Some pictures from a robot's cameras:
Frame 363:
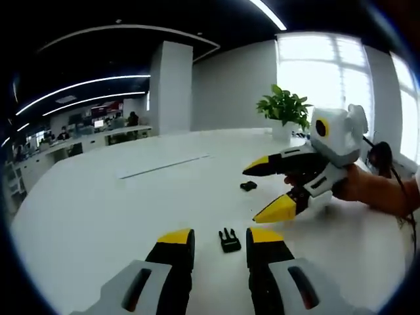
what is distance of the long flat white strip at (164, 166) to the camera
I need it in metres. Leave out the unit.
0.35
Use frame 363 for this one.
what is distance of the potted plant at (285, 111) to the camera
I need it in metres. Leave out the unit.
0.71
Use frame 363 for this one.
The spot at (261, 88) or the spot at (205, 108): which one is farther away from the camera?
spot at (205, 108)
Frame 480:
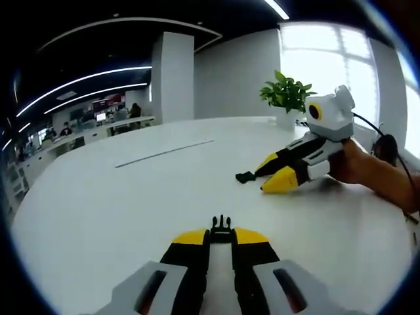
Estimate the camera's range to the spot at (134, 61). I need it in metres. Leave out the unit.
2.97
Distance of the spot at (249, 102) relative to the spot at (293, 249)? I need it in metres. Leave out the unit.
2.80
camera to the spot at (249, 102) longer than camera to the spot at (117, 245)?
Yes
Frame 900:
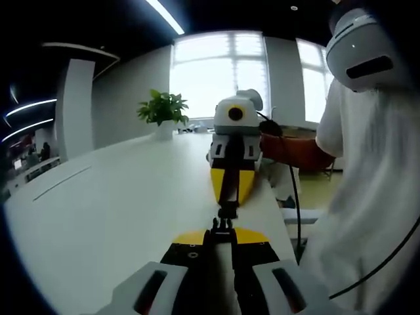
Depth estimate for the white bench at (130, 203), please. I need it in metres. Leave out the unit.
0.17
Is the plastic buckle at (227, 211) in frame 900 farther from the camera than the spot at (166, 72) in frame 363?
No
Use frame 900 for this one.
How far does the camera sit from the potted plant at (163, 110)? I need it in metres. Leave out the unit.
0.82
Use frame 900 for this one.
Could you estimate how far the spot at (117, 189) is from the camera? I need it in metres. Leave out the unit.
0.21
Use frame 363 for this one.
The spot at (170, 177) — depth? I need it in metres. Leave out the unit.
0.29
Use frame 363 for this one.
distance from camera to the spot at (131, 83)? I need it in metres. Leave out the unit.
3.90
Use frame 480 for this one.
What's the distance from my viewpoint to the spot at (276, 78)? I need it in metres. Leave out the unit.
0.73
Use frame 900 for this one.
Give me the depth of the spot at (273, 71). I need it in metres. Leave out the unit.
1.82
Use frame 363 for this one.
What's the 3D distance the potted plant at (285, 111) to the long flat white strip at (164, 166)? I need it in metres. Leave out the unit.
0.73
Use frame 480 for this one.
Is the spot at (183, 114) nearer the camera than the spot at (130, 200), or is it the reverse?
spot at (130, 200)
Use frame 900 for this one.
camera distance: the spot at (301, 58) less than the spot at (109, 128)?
Yes
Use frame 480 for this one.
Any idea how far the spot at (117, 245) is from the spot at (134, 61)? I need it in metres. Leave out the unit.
5.06
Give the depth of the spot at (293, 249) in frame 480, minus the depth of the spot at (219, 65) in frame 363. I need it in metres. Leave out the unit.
-2.71
